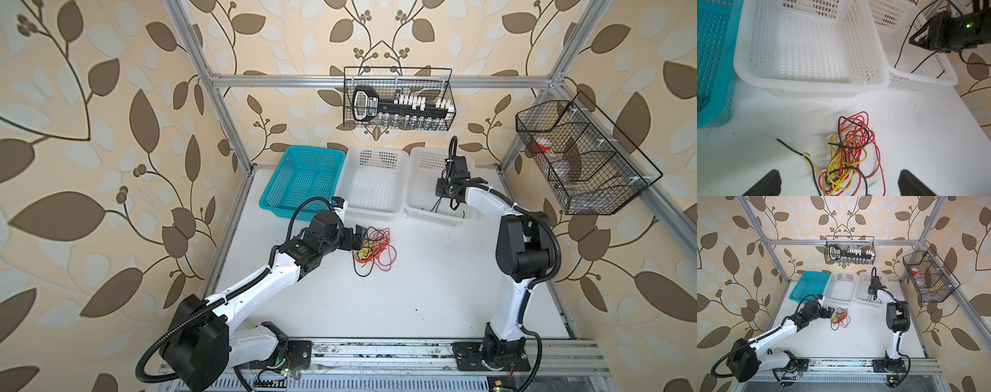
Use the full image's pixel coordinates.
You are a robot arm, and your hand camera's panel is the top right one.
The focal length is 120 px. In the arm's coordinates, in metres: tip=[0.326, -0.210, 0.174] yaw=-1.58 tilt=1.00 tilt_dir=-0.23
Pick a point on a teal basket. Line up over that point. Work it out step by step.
Teal basket: at (698, 115)
Going straight down, the gripper lands at: (810, 177)
Error right in the picture ≈ -0.136 m
Error up in the picture ≈ 0.055 m
Picture right, in the arm's axes = (cos(yaw), sin(yaw)) = (cos(-1.58), sin(-1.58)) = (-0.009, -1.000)
Picture up, in the arm's axes = (-sin(yaw), cos(yaw)) = (1.000, -0.009)
Move = error right × picture right + error up × picture up = -0.136 × (-0.009, -1.000) + 0.055 × (1.000, -0.009) = (0.056, 0.136) m
Target = tip + move = (0.326, -0.210) + (0.056, 0.136) = (0.382, -0.074) m
Distance to move = √(0.056² + 0.136²) = 0.147 m
Already lined up (within 0.02 m)? 0.147 ≥ 0.02, so no
